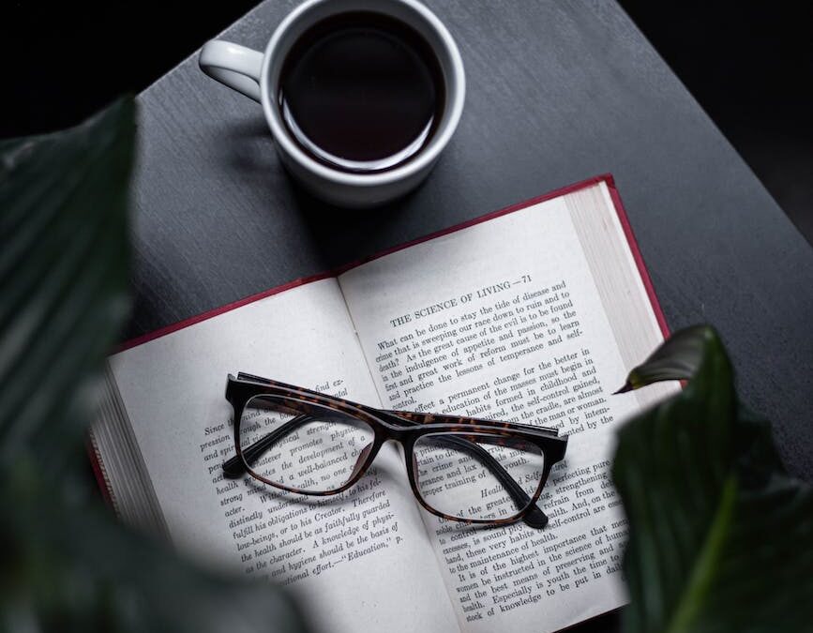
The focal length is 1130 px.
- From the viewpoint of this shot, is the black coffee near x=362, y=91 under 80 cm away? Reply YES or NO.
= YES
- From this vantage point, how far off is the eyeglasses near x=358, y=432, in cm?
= 47.5
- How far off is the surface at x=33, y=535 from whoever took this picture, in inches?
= 10.7
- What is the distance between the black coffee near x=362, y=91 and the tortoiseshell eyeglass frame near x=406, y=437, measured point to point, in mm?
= 143
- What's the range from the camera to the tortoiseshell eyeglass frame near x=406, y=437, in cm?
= 46.6
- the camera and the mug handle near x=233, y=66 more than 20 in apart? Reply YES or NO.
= NO
